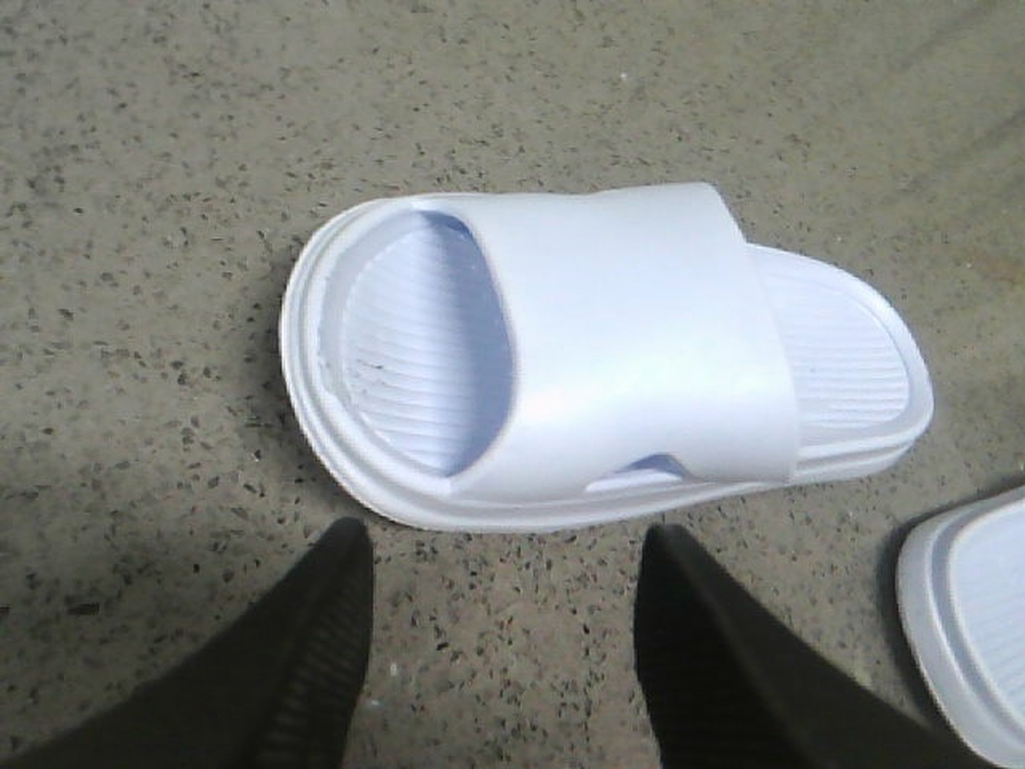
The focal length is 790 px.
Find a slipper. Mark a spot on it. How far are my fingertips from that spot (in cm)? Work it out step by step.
Where the fingertips would meet: at (510, 577), depth ≈ 11.6 cm
Slipper: at (510, 361), depth ≈ 19.0 cm
Ahead = object depth − fingertip depth = 19.0 − 11.6 = 7.4 cm
Right of the fingertips ≈ 0.0 cm
Down from the fingertips ≈ -3.1 cm
Distance = √(ahead² + right² + down²) = √(7.4² + 0.0² + (-3.1)²) = 8.0 cm
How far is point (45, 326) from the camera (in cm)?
17.7
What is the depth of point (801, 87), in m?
0.402
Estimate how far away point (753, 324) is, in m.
0.208
